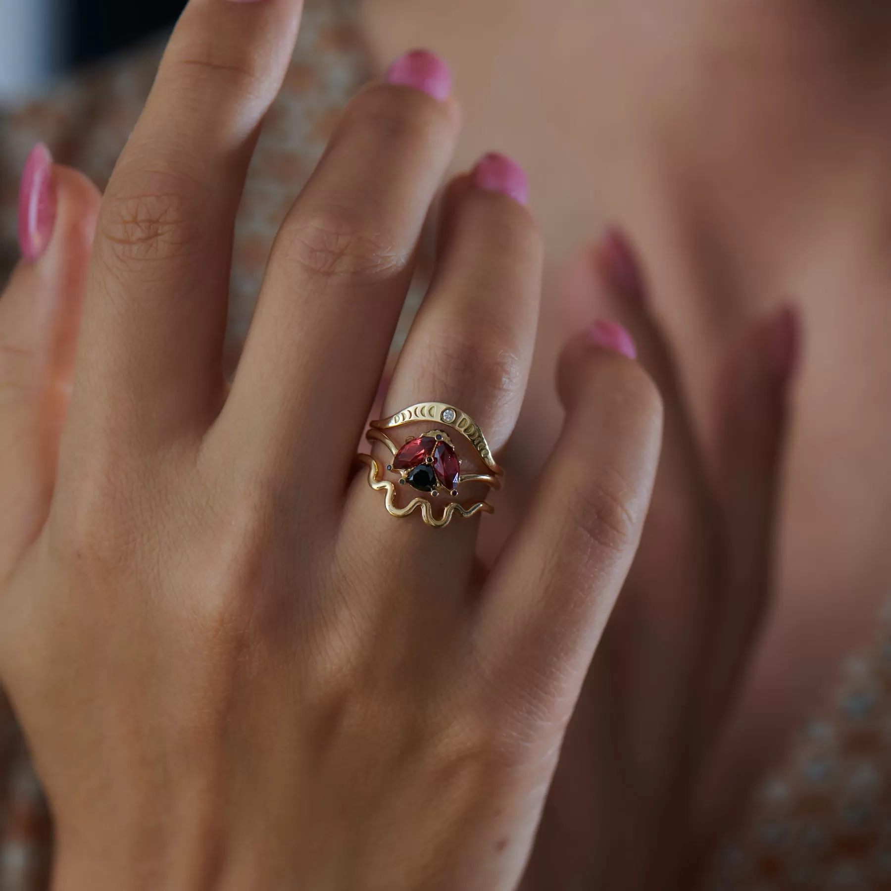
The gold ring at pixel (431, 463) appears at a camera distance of six inches.
